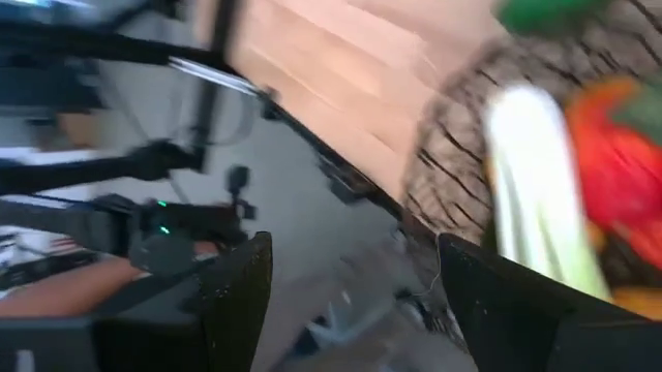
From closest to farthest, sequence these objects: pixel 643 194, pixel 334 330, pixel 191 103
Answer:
pixel 643 194 < pixel 191 103 < pixel 334 330

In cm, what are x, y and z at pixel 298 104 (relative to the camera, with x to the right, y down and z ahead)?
(-4.8, -14.0, 56.1)

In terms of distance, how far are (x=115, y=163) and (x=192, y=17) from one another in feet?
1.19

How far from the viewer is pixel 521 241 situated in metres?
0.26

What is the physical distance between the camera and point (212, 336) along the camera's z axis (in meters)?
0.06

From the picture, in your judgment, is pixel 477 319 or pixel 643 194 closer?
pixel 477 319

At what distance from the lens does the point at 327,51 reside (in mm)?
501

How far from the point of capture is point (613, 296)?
0.934 ft

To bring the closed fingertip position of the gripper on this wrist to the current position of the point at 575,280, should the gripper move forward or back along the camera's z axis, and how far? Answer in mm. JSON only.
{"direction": "forward", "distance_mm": 117}

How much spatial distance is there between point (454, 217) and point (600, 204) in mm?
136

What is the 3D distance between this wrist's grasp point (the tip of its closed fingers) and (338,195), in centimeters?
34.3

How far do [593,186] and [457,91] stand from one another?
0.13 metres

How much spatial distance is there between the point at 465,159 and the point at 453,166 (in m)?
0.01

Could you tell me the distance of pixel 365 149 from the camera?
47.6 centimetres

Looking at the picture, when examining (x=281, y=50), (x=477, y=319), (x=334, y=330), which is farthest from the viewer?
(x=334, y=330)

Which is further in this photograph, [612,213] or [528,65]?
[528,65]

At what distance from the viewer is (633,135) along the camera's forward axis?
214 mm

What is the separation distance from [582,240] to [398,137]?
248 millimetres

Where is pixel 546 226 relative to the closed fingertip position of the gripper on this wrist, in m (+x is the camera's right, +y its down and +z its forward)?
(0.147, 0.009, 0.129)

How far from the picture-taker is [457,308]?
0.309 feet

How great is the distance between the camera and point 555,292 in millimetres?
66

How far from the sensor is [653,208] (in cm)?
21.2

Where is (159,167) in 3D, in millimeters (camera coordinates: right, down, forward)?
(-372, -47, 743)

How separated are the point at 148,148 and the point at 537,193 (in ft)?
2.39

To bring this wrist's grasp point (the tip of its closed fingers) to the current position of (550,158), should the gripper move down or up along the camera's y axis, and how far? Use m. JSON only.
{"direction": "up", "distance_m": 0.040}

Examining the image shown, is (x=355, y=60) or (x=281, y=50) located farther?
(x=281, y=50)

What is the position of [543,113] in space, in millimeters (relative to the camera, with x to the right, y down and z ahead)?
(160, -56, 247)
